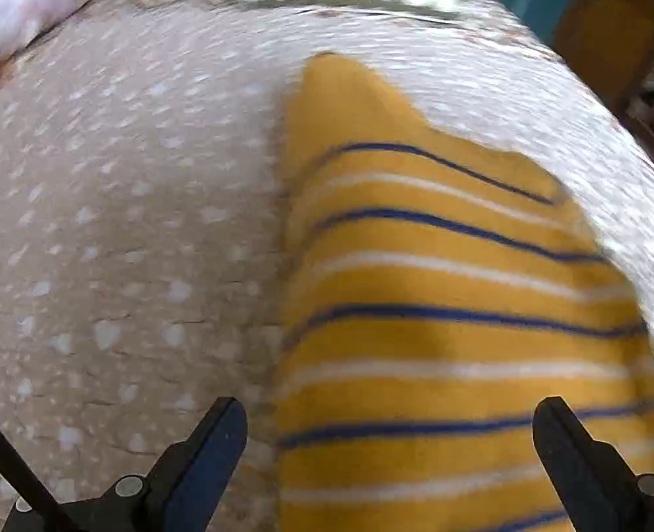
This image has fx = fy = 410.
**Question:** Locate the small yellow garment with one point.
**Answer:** (447, 335)

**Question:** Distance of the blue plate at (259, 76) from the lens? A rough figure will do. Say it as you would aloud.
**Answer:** Can't see any blue plate

